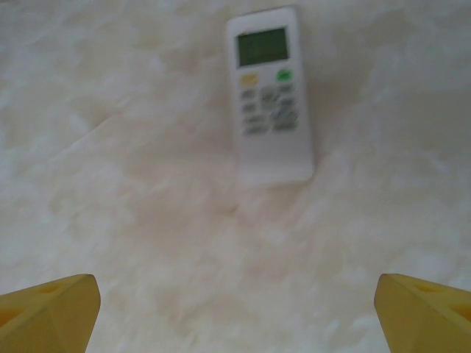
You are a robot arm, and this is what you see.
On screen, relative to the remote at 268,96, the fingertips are lower.
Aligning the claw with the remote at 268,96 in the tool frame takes 0.9 in right and 1.4 in up.
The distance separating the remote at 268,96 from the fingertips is 6.0 in.
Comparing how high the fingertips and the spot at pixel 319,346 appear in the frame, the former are higher.
